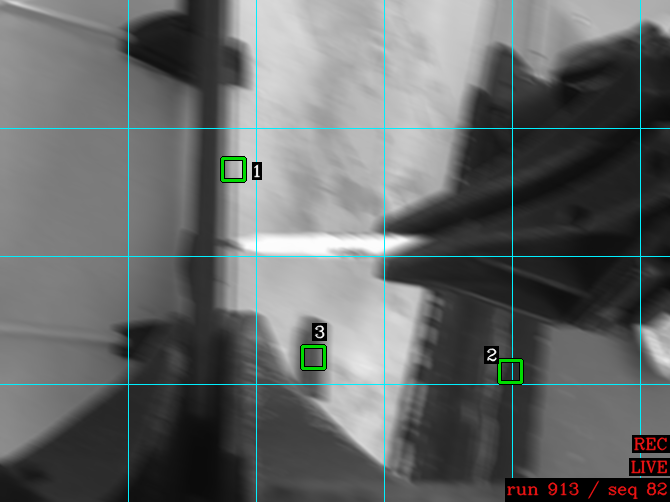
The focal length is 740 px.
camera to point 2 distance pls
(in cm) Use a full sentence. Seen from the camera, point 2 lies at a depth of 52.2 cm.
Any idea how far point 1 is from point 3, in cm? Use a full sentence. The segment joining point 1 and point 3 has a length of 11.0 cm.
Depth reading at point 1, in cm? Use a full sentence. The depth of point 1 is 40.4 cm.
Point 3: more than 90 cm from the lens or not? No
